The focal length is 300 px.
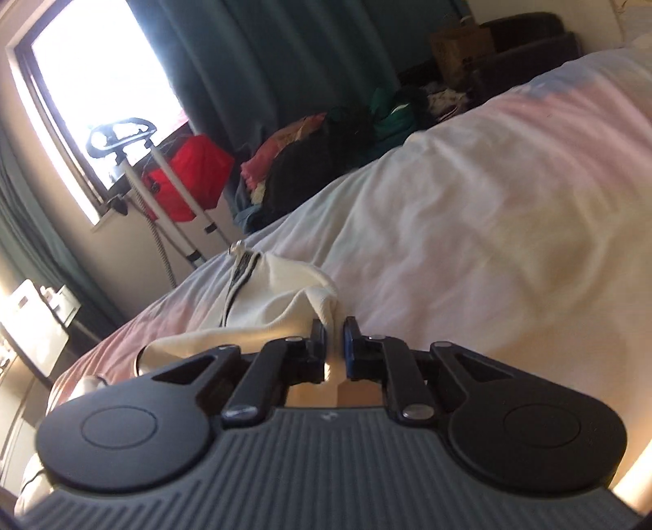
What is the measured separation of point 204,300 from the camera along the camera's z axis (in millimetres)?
358

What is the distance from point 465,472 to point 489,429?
12mm

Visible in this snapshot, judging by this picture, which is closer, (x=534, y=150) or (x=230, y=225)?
(x=534, y=150)

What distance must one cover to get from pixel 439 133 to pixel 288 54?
43.33 inches

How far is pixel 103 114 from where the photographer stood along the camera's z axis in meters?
1.17

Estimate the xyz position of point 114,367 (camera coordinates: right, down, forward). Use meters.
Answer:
(-0.316, 0.163, 0.335)

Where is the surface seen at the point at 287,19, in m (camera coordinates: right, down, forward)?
(-0.202, -1.053, 1.050)

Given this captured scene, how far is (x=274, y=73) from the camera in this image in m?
1.16

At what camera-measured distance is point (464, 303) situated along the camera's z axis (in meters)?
0.19

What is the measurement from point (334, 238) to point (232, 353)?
9.86 inches

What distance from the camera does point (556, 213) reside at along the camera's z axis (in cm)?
19.9

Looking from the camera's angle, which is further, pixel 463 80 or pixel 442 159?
pixel 463 80

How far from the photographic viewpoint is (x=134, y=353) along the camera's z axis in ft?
1.12

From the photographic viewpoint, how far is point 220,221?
125.6 cm

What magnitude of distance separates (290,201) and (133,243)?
1.07 meters

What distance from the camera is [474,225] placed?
9.33 inches
